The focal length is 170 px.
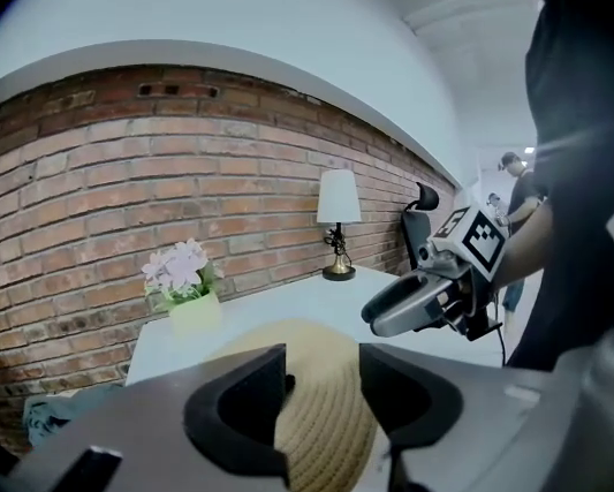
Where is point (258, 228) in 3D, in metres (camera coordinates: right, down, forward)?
(-0.153, -0.056, 0.545)

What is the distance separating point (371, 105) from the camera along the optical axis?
1.888 ft

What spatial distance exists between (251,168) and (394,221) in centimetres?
89.8

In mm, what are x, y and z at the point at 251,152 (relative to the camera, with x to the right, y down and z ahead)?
(-172, -290, 502)

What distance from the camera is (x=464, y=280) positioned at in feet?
0.475

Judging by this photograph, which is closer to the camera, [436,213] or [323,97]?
[323,97]

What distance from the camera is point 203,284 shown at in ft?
1.203

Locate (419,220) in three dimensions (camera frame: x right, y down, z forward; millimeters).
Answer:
(739, -178, 1014)

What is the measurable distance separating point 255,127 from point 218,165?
17.4 cm

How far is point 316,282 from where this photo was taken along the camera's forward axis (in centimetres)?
60.8

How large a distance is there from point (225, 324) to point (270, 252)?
26.9 cm

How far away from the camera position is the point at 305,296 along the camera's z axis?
1.672 feet

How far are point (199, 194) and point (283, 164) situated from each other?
0.932ft

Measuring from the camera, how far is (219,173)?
1.502 feet

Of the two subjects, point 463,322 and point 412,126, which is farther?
point 412,126

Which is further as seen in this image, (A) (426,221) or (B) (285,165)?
(A) (426,221)

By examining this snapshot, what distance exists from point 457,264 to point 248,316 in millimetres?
444

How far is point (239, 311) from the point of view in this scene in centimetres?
43.8

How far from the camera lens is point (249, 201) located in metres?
0.518

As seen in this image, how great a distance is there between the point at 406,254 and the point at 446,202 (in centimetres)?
130.9

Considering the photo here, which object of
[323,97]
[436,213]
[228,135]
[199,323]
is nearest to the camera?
[199,323]

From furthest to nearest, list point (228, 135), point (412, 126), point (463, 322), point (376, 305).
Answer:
point (412, 126), point (228, 135), point (376, 305), point (463, 322)

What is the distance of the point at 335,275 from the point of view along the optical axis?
619 millimetres
